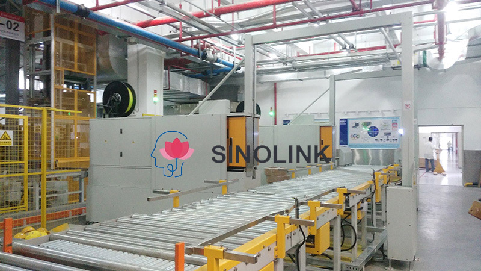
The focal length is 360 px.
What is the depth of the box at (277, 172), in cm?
680.0
